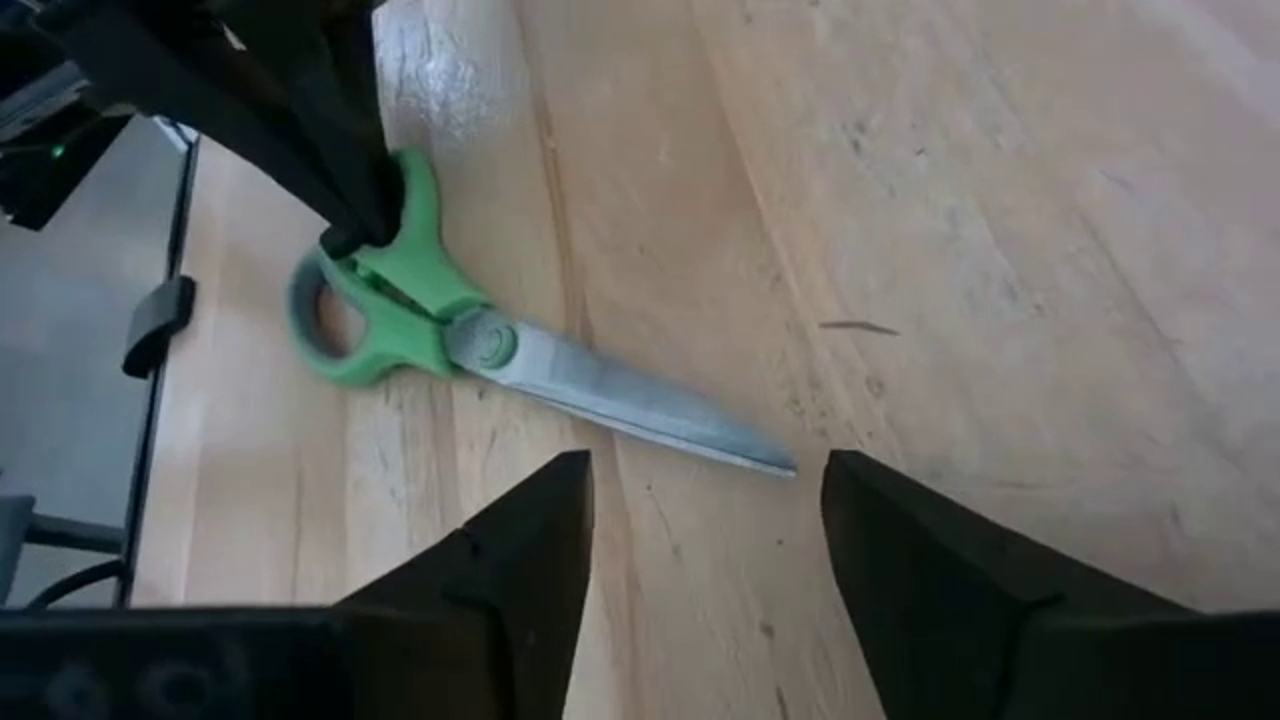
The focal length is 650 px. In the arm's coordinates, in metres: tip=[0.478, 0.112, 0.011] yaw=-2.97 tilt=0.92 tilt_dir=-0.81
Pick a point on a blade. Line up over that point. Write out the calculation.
Blade: at (641, 411)
Going straight down, the gripper lands at: (760, 489)
Gap right in the image ≈ -0.021 m
Gap up in the image ≈ 0.018 m
Image right, in the arm's axes = (cos(yaw), sin(yaw)) = (cos(-2.97), sin(-2.97)) = (-0.985, -0.171)
Image up, in the arm's axes = (-sin(yaw), cos(yaw)) = (0.171, -0.985)
Move = gap right × image right + gap up × image up = -0.021 × (-0.985, -0.171) + 0.018 × (0.171, -0.985) = (0.024, -0.014) m
Target = tip + move = (0.478, 0.112) + (0.024, -0.014) = (0.502, 0.098) m
Length of the move = √(0.024² + (-0.014)²) = 0.028 m
Lined up before moving (within 0.02 m)? 0.028 ≥ 0.02, so no
